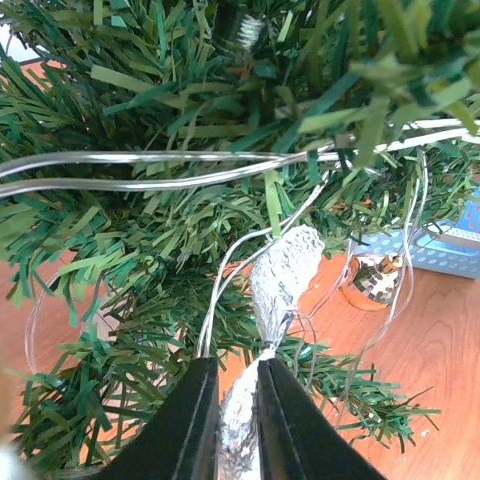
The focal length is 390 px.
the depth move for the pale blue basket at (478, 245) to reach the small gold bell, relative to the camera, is closer
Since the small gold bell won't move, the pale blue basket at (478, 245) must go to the left in the image to meet it.
